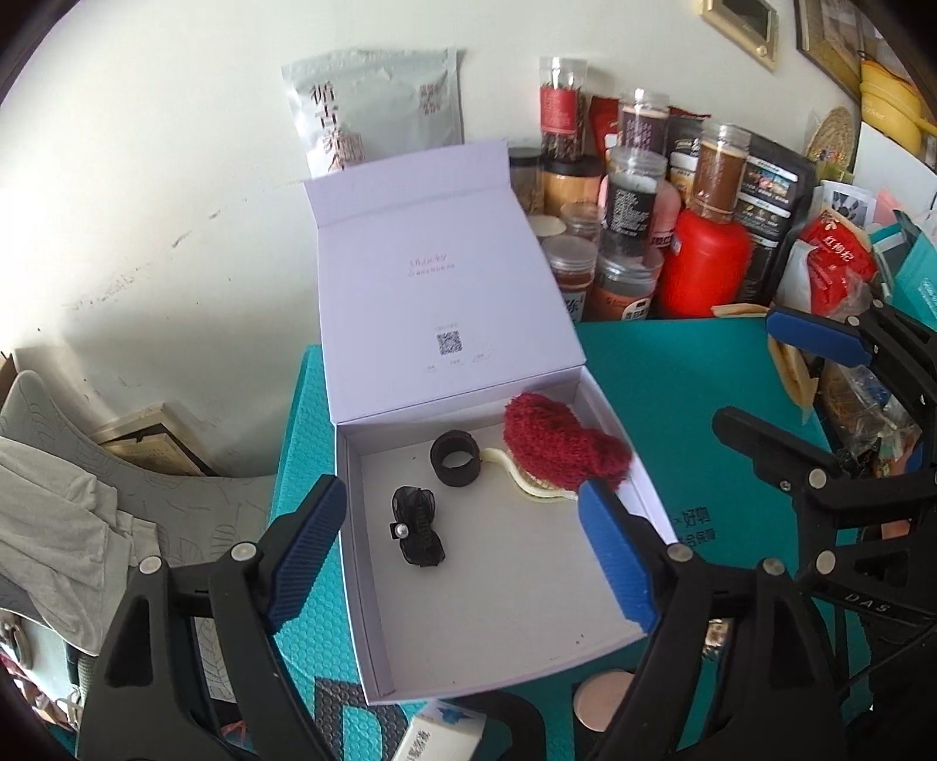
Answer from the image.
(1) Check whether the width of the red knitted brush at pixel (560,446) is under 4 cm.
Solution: no
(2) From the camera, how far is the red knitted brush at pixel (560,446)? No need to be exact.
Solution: 25 cm, roughly.
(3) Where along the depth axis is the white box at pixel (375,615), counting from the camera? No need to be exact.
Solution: I'd say 23 cm.
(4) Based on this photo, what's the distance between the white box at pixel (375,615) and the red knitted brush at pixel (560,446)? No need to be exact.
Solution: The distance is about 19 cm.
